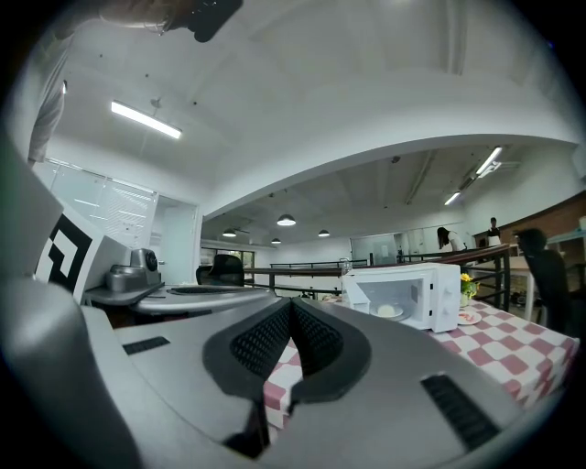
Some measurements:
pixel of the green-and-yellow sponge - can't see any green-and-yellow sponge
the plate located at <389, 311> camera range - 0.49 metres
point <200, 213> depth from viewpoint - 2.83 metres
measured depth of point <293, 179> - 1.78 metres
